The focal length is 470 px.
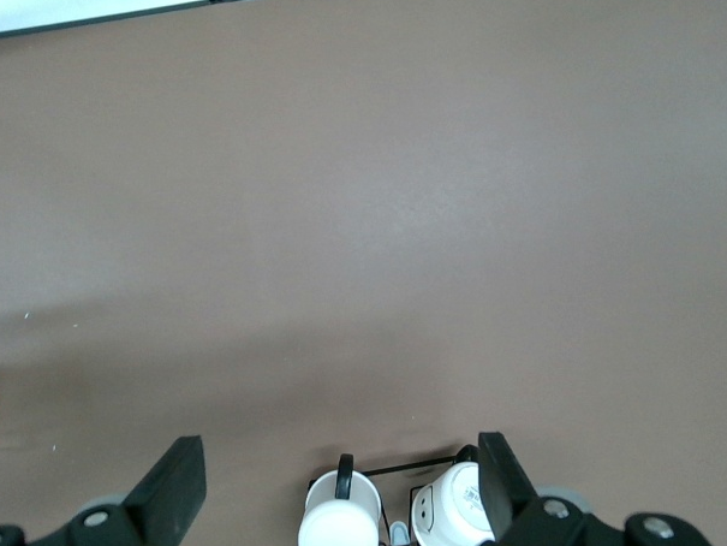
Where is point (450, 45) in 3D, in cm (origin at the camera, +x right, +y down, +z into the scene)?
(11.8, -31.0, 62.7)

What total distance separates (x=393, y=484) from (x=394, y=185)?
16.25 inches

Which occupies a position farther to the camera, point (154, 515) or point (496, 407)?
point (496, 407)

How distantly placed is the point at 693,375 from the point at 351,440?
1.608ft

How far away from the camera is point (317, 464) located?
64.5 centimetres

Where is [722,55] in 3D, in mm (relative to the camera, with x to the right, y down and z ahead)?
(496, -299, 626)

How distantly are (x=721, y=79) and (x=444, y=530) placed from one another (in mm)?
695

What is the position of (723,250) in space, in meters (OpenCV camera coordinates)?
(0.505, -0.031, 0.634)

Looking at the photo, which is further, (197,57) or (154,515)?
(197,57)

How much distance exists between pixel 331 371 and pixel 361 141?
31.6 cm

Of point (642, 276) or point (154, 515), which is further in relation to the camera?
point (642, 276)

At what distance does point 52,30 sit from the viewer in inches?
24.70

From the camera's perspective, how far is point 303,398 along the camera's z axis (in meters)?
0.642

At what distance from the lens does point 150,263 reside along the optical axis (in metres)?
0.636

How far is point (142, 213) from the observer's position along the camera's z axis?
0.634 m

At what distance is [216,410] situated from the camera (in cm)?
64.2

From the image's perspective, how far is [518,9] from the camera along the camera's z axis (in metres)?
0.625

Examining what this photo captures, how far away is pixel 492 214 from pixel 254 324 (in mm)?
358

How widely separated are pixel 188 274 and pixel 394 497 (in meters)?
0.420

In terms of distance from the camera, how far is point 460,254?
636 mm

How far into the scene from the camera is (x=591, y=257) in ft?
2.086
